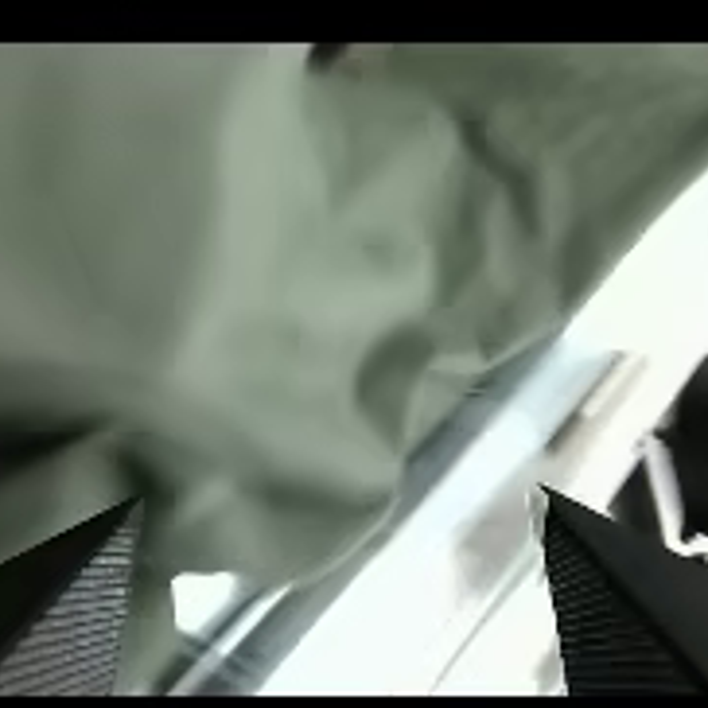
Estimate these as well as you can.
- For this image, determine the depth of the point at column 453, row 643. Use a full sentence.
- From the lens, the point at column 453, row 643 is about 535 mm away.
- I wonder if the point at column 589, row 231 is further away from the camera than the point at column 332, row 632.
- yes
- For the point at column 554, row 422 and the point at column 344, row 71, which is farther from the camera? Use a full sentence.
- Of the point at column 554, row 422 and the point at column 344, row 71, the one sitting further away is the point at column 554, row 422.
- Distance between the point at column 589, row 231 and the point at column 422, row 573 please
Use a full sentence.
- From the point at column 589, row 231 to the point at column 422, row 573 it is 232 mm.
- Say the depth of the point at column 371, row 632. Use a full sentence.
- The point at column 371, row 632 has a depth from the camera of 487 mm.
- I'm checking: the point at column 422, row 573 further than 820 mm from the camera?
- no
